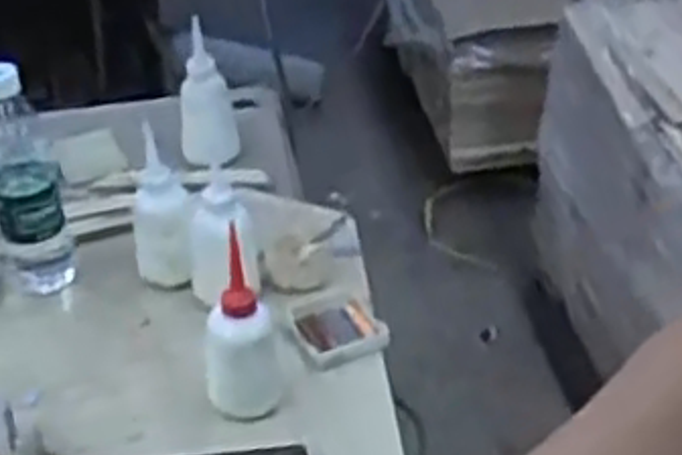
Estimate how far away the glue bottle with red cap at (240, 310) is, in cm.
97.6
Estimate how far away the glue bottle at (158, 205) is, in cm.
111.2
